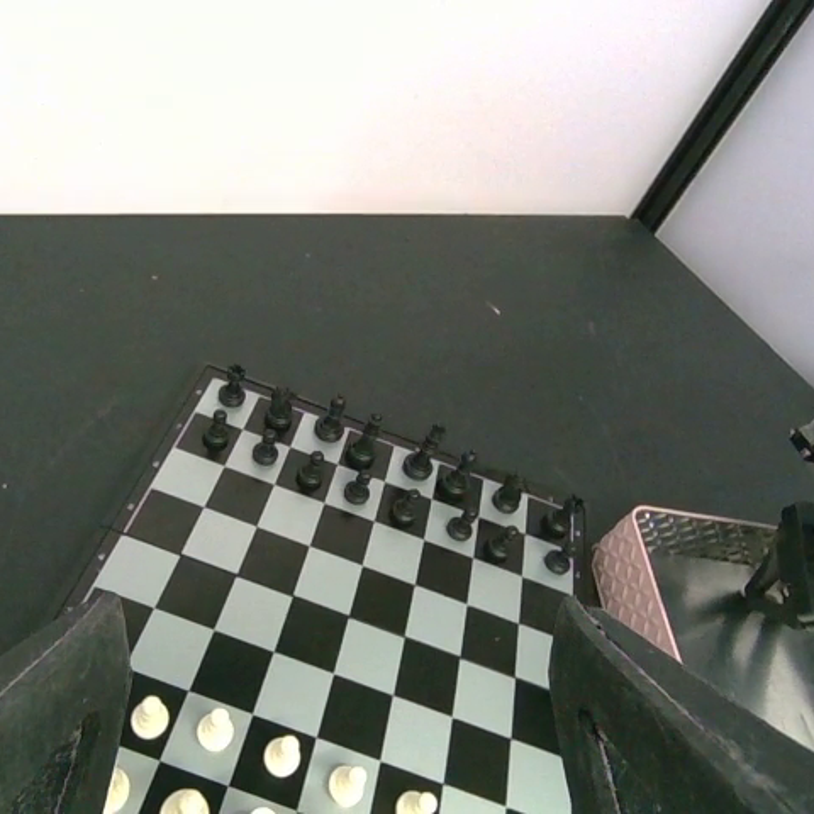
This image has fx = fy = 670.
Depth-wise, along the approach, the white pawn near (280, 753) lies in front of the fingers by 123 millimeters.
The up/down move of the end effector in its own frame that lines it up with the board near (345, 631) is 180 millimeters down.
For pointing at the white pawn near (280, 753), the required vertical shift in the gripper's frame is down.
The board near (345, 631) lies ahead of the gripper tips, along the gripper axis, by 189 millimeters.
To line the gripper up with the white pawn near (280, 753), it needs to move 27 millimeters to the left.
